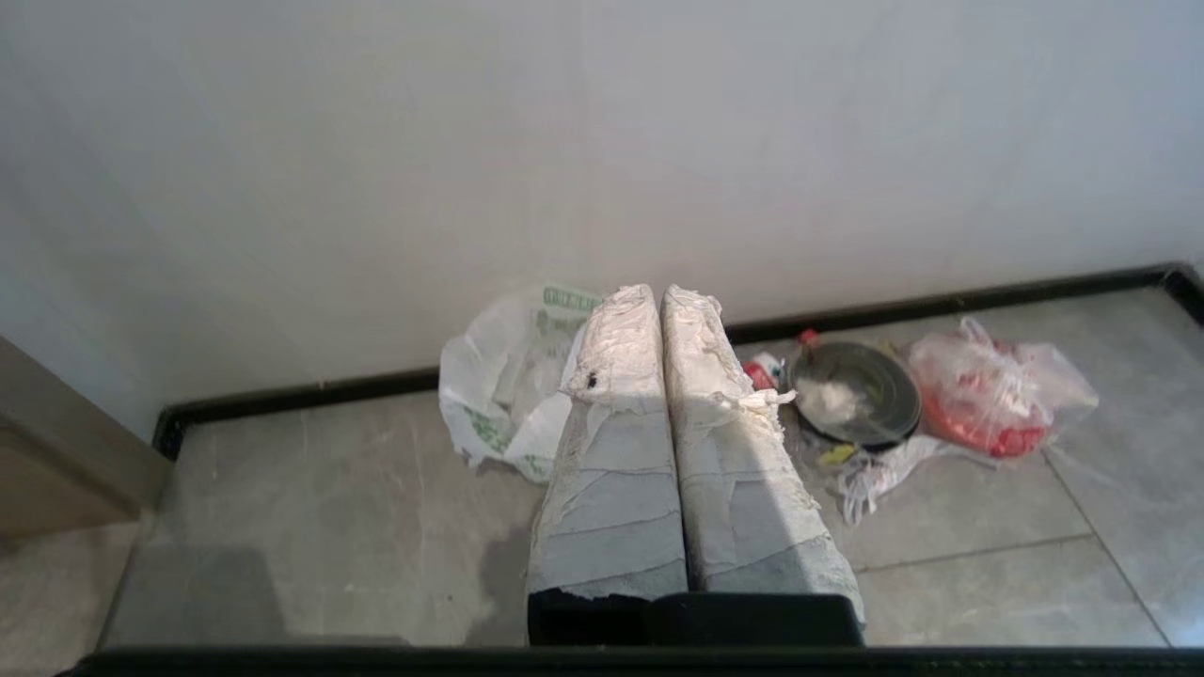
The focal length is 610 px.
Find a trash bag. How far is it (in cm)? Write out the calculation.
Pixel: (508, 363)
Endpoints: (482, 460), (533, 287)
Size in the image = √((533 - 482)² + (460 - 287)²) = 180 px
Physical size ≈ 22.8 cm
Distance = focal length × physical size / size in the image = 610 × 22.8 / 180 = 77.3 cm
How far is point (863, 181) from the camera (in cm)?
75.3
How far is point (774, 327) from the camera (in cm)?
95.7
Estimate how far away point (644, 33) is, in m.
0.569
